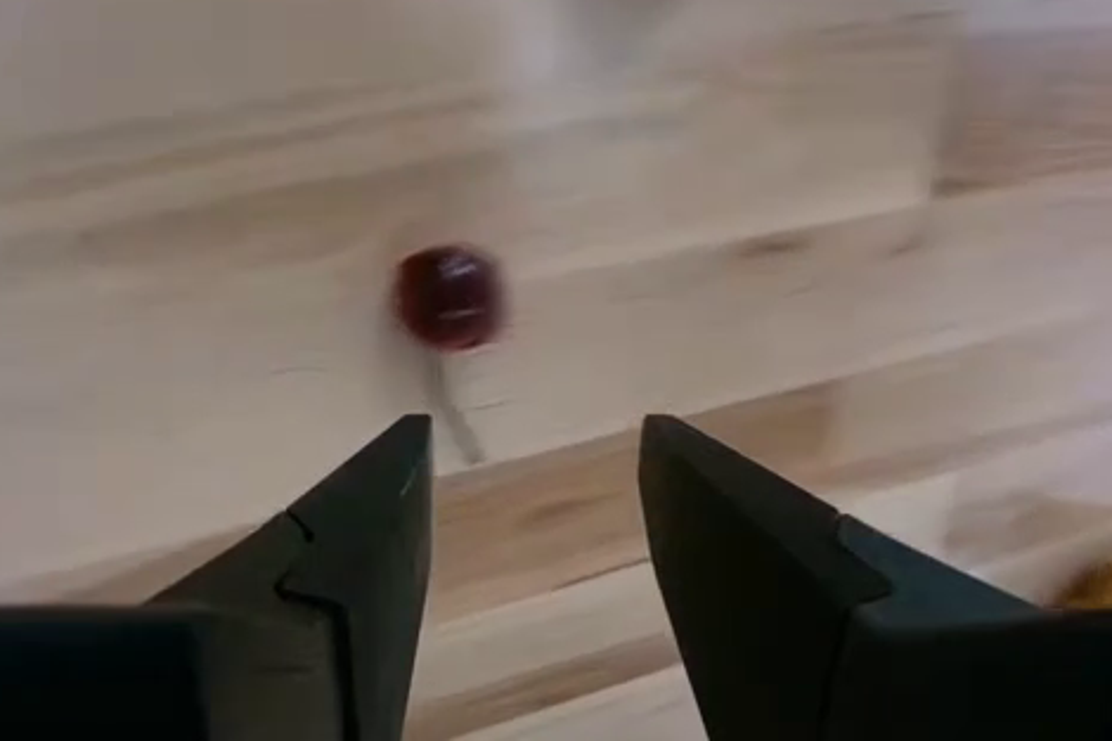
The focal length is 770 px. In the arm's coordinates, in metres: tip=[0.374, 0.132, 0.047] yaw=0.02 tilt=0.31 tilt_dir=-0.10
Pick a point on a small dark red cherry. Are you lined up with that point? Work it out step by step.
Small dark red cherry: pixel (445, 292)
Going straight down, the gripper lands at: (468, 344)
Error right in the picture: about -0.005 m
Error up in the picture: about 0.011 m
Picture right, in the arm's axes = (cos(yaw), sin(yaw)) = (cos(0.02), sin(0.02)) = (1.000, 0.020)
Picture up, in the arm's axes = (-sin(yaw), cos(yaw)) = (-0.020, 1.000)
Move = error right * picture right + error up * picture up = -0.005 * (1.000, 0.020) + 0.011 * (-0.020, 1.000) = (-0.005, 0.011) m
New position = tip + move = (0.374, 0.132) + (-0.005, 0.011) = (0.369, 0.143) m
Length of the move = sqrt((-0.005)^2 + 0.011^2) = 0.012 m
Lined up (within 0.02 m)? 0.012 < 0.02, so yes
